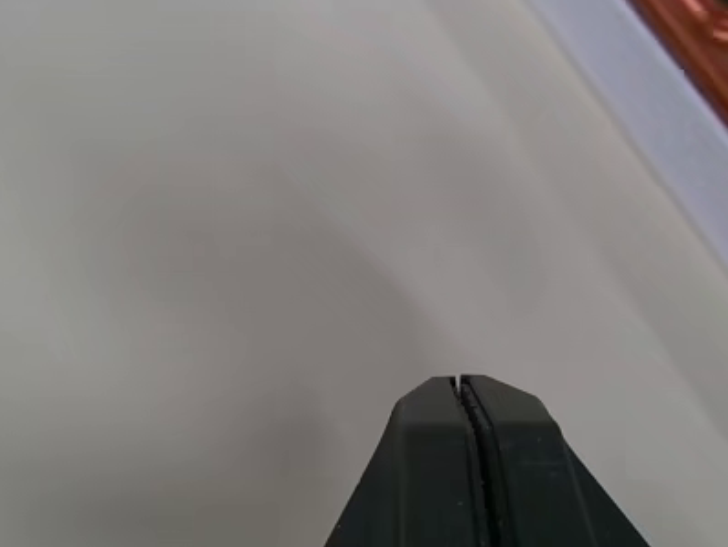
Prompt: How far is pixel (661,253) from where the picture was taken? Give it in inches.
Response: 5.5 in

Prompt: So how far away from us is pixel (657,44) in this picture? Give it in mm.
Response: 139 mm

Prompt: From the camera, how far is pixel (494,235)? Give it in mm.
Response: 136 mm

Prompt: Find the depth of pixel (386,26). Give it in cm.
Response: 15.3 cm

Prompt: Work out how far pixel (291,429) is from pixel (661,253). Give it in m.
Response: 0.080 m

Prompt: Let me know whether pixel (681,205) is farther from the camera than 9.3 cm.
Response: yep

